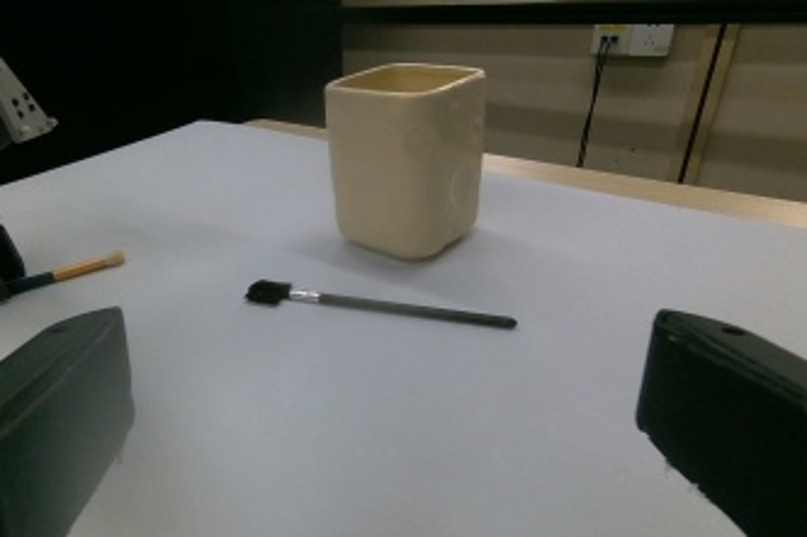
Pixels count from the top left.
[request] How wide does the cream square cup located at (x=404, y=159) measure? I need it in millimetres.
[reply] It's about 98 millimetres across.
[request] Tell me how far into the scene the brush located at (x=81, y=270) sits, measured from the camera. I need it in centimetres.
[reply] Depth: 37.6 centimetres.
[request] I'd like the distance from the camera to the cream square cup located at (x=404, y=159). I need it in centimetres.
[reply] Somewhere near 30.9 centimetres.
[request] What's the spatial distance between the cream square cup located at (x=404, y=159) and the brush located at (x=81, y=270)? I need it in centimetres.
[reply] Roughly 24.0 centimetres.
